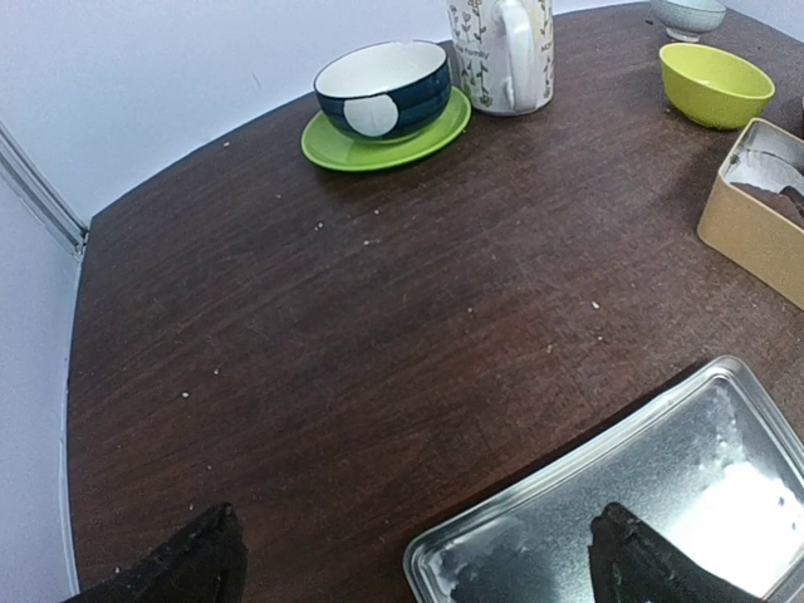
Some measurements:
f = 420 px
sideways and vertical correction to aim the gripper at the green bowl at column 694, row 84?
Right 22.5 centimetres; up 15.0 centimetres
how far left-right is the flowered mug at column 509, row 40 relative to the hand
Right 6.3 centimetres
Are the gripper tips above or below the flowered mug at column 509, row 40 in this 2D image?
Below
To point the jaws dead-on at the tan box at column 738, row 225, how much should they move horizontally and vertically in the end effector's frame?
Right 19.1 centimetres; up 5.3 centimetres
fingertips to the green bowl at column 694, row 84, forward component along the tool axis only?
24.9 centimetres
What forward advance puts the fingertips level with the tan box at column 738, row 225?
14.1 centimetres
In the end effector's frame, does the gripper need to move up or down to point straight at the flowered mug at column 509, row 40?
Up
